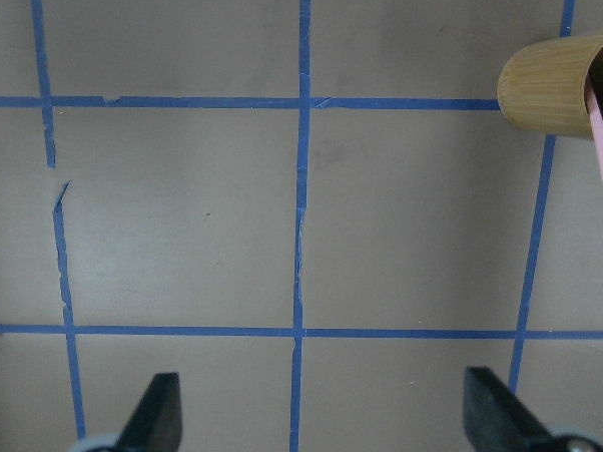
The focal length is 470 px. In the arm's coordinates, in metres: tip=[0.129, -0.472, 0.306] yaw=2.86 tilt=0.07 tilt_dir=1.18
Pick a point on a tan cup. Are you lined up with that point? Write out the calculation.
Tan cup: pixel (553, 85)
Spot straight below the gripper: (299, 213)
Offset right in the picture ~ 0.189 m
Offset up in the picture ~ 0.111 m
Picture right, in the arm's axes = (cos(yaw), sin(yaw)) = (cos(2.86), sin(2.86)) = (-0.961, 0.278)
Picture up, in the arm's axes = (-sin(yaw), cos(yaw)) = (-0.278, -0.961)
Move = offset right * picture right + offset up * picture up = 0.189 * (-0.961, 0.278) + 0.111 * (-0.278, -0.961) = (-0.212, -0.054) m
Goal = tip + move = (0.129, -0.472) + (-0.212, -0.054) = (-0.083, -0.526) m
Length of the move = sqrt((-0.212)**2 + (-0.054)**2) = 0.219 m
Lined up (within 0.02 m)? 0.219 >= 0.02, so no
